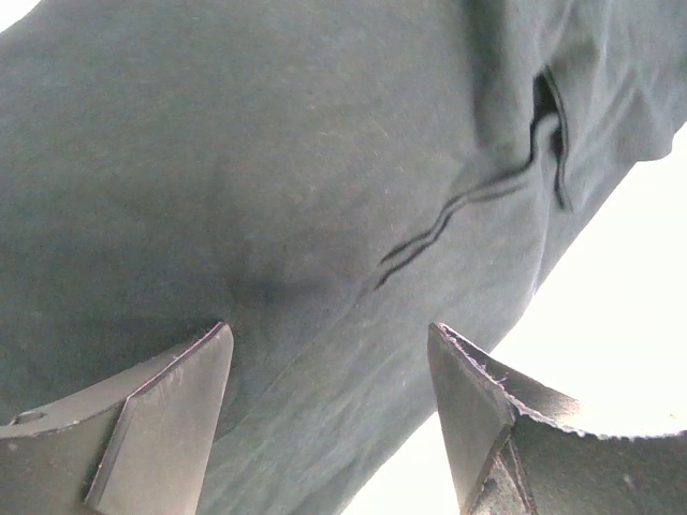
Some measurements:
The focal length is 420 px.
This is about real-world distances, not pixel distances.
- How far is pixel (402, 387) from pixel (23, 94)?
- 19.9 centimeters.
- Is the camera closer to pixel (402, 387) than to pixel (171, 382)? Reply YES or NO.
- NO.
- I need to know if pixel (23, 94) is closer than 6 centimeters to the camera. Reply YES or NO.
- NO.
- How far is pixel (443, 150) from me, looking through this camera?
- 19.4 centimeters.
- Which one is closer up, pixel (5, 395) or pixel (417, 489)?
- Pixel (5, 395).
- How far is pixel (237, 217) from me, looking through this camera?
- 13.8 centimeters.
